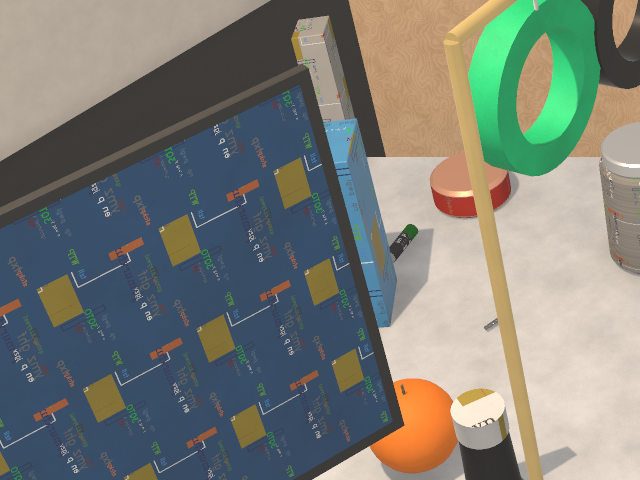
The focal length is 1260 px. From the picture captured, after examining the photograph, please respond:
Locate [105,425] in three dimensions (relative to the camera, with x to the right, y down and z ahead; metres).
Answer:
(-0.145, 0.125, 0.854)

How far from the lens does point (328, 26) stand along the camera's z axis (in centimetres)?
138.8

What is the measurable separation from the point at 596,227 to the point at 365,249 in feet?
0.863

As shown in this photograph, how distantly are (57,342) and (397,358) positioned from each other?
0.463m

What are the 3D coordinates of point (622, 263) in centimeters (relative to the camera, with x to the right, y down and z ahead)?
(29.1, 2.3, 121.5)

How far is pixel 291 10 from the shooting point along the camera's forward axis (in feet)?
13.557

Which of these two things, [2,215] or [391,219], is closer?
[2,215]

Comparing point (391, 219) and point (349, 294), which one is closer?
point (349, 294)

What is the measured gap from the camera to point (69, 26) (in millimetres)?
3766

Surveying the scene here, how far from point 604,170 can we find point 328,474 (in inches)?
14.93

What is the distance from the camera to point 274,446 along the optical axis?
0.937 metres

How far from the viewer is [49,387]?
819mm

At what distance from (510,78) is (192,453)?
1.159 ft

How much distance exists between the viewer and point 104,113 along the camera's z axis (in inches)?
151.57

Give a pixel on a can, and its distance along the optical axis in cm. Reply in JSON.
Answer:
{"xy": [458, 187], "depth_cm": 134.2}

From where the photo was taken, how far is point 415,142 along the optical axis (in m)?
1.822

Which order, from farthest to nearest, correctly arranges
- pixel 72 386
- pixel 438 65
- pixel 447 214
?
pixel 438 65 > pixel 447 214 > pixel 72 386

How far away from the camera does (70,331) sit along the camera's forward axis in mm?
808
